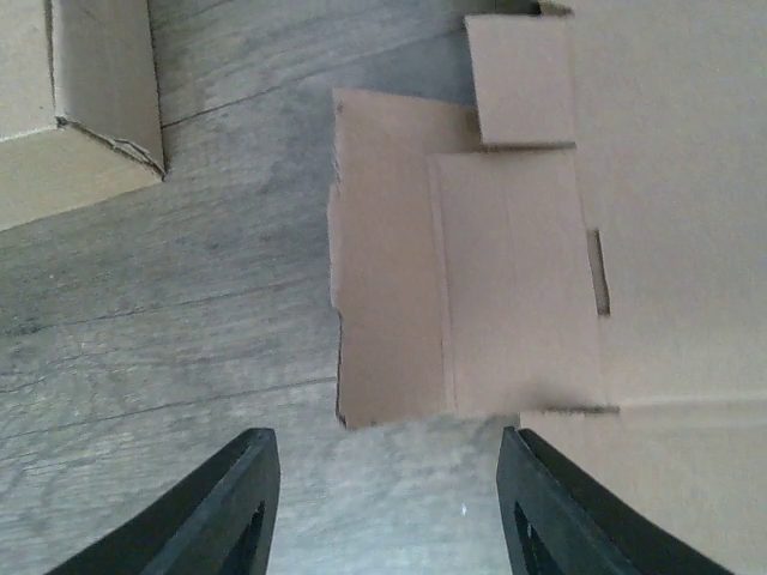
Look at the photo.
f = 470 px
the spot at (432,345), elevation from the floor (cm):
2.1
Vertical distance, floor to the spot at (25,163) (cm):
3.9
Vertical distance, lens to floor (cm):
17.4
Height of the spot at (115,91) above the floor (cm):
3.0
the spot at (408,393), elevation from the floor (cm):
3.5
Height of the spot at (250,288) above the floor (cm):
0.0
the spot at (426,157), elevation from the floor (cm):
1.5
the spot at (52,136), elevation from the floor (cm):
4.8
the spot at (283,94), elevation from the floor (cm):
0.0
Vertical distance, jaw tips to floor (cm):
7.6
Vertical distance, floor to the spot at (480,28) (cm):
1.9
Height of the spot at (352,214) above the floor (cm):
3.6
